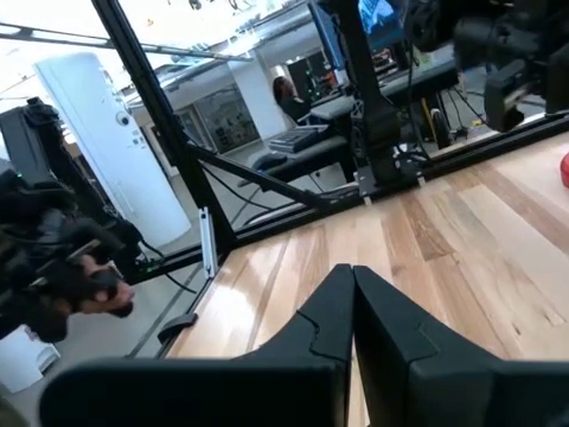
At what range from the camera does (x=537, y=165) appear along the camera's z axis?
0.573 m

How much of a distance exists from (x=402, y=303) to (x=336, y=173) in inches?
44.73

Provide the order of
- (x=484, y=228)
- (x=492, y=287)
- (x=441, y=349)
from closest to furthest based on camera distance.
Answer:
(x=441, y=349), (x=492, y=287), (x=484, y=228)

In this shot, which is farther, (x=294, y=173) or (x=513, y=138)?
(x=294, y=173)

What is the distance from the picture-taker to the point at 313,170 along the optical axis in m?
1.165

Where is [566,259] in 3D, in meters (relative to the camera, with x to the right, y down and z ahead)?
(0.277, 0.045, 0.357)

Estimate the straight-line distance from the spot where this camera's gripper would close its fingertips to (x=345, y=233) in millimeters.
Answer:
550

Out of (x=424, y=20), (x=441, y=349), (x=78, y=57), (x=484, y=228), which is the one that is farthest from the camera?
(x=78, y=57)

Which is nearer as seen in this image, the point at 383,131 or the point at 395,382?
the point at 395,382

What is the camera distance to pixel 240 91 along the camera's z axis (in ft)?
16.449

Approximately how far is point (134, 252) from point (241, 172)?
0.317 metres

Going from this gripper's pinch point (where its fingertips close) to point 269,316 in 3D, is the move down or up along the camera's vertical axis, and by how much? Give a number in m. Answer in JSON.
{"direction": "down", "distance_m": 0.114}

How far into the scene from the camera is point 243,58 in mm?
4958

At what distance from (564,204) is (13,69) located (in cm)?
485.0

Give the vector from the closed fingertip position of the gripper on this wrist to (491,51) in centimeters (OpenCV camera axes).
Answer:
(18.4, -17.9, 25.8)

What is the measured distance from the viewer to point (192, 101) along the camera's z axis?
16.224ft

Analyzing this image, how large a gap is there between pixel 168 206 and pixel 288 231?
355.1cm

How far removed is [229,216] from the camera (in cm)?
89.2

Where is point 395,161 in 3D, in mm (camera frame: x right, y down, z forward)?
(214, -99, 732)

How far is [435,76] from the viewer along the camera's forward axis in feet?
3.682

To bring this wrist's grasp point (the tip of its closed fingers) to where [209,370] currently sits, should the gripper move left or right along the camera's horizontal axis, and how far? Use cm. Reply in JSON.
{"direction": "left", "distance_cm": 2.7}

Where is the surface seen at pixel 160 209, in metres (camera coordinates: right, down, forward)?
(-1.250, -0.041, 4.068)

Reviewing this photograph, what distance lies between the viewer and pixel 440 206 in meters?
0.588

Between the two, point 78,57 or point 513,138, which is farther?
point 78,57

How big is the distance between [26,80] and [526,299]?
15.892 ft

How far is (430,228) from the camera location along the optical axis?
53.6 cm

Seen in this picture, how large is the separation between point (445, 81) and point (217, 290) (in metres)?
0.931
